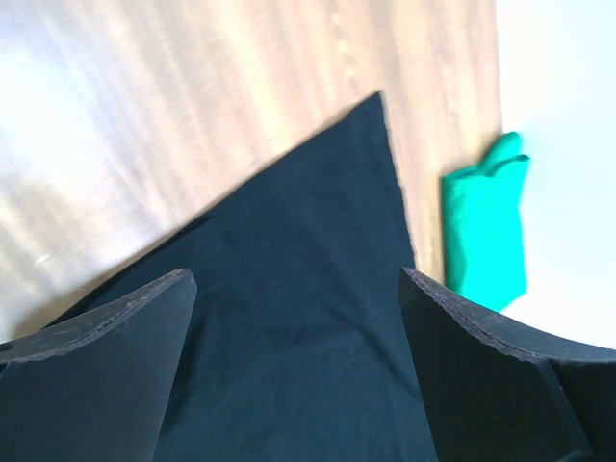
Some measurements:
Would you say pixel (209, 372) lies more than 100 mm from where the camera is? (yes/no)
Yes
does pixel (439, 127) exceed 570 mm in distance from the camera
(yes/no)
No
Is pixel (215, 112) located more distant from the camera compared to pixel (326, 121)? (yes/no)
No
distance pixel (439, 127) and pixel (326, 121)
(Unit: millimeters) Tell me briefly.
About 178 mm, straight-line.
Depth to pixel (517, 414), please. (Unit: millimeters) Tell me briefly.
Close to 68 mm.
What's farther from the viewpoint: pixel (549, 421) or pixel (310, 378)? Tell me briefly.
Pixel (310, 378) sits farther back.
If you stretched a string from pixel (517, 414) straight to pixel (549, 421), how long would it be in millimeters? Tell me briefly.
~8 mm
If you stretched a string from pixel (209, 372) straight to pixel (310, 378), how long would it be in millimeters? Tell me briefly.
roughly 119 mm
